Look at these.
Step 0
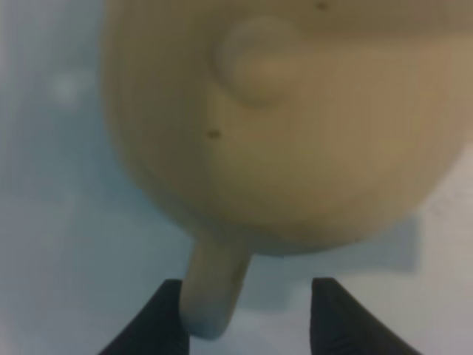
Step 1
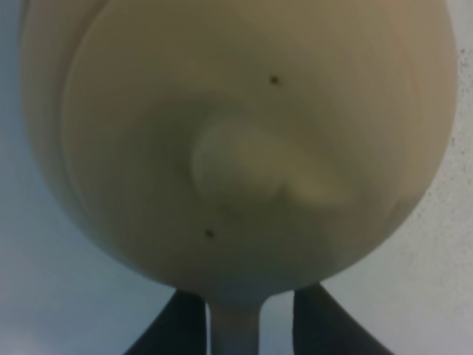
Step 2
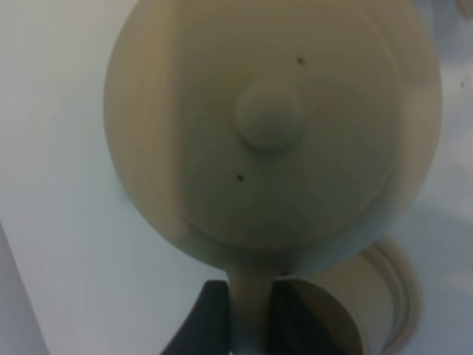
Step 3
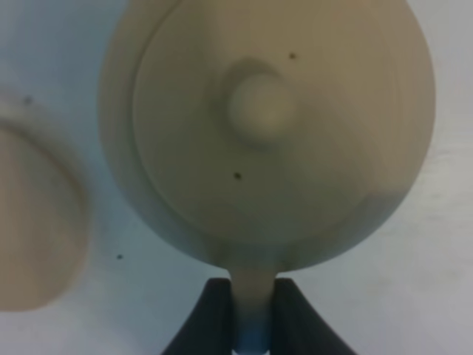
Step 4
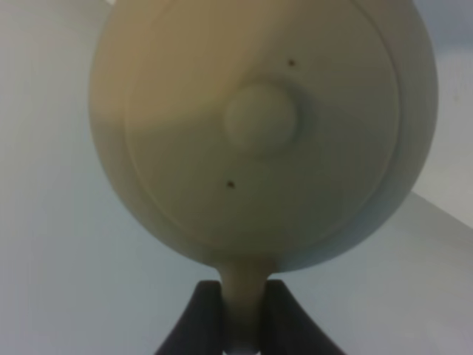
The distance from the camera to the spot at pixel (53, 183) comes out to 0.388 m.
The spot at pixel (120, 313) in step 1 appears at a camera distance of 0.192 m.
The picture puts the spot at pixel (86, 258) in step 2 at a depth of 0.333 m.
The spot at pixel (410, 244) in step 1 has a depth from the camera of 0.170 m.
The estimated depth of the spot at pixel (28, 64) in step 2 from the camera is 0.294 m.
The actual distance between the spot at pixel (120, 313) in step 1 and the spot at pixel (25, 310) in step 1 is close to 0.040 m.
